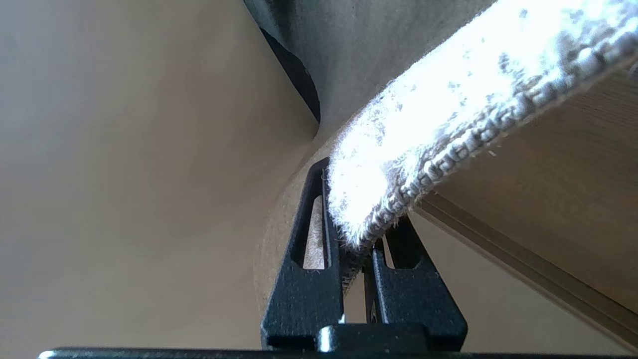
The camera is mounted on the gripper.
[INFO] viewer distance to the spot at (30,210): 10 inches.
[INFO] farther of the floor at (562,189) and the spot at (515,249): The spot at (515,249).
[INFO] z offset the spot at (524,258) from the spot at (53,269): 14 inches.
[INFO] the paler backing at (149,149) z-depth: 12 inches.
